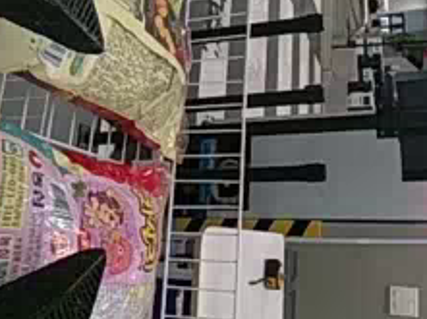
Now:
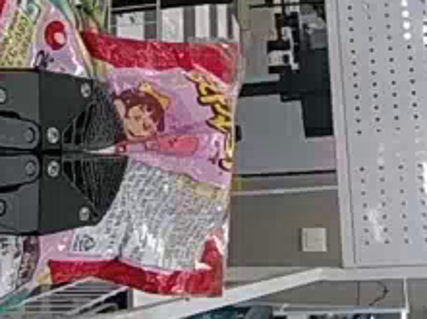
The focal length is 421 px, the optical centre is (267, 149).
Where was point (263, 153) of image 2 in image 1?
[348, 197]
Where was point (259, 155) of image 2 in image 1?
[344, 199]
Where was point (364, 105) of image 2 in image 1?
out of view
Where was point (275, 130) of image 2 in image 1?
[362, 172]
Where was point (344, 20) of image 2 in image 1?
out of view
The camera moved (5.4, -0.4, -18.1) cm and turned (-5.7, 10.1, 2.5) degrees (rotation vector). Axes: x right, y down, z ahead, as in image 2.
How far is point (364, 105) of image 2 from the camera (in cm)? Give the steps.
Match in image 1: out of view, so can't triangulate
Estimated depth ≈ 57.4 cm
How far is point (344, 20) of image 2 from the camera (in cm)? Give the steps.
Match in image 1: out of view, so can't triangulate
Estimated depth ≈ 59.4 cm
